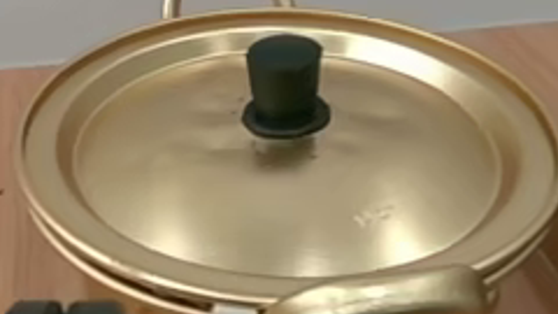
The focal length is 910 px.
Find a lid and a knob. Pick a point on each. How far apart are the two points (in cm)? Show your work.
Lid: at (233, 154), depth ≈ 27.4 cm
Knob: at (284, 108), depth ≈ 27.7 cm
Offset across the image ≈ 2.1 cm
Depth offset = 27.7 - 27.4 = 0.3 cm
Distance = √(offset across the image² + depth offset²) = √(2.1² + 0.3²) = 2.1 cm
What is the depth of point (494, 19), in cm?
51.2
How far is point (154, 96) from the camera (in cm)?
31.8
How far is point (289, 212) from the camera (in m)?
0.254
